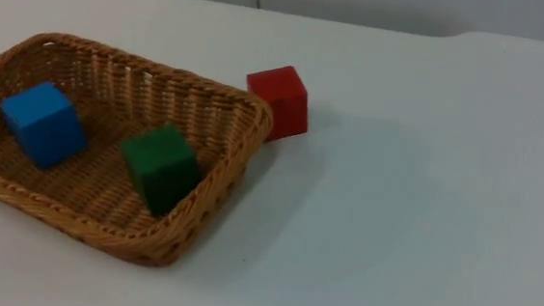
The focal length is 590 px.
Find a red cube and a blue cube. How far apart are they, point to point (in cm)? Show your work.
Red cube: pixel (280, 87), depth ≈ 56.5 cm
Blue cube: pixel (41, 119), depth ≈ 52.1 cm
Offset across the image ≈ 21.1 cm
Depth offset = 56.5 - 52.1 = 4.4 cm
Total distance = sqrt(offset across the image^2 + depth offset^2) = sqrt(21.1^2 + 4.4^2) = 21.6 cm
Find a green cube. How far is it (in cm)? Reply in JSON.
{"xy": [162, 162], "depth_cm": 47.8}
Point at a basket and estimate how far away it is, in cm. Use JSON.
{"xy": [125, 95], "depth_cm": 59.1}
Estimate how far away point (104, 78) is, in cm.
59.7
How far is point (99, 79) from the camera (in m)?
0.601
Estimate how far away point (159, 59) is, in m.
0.687
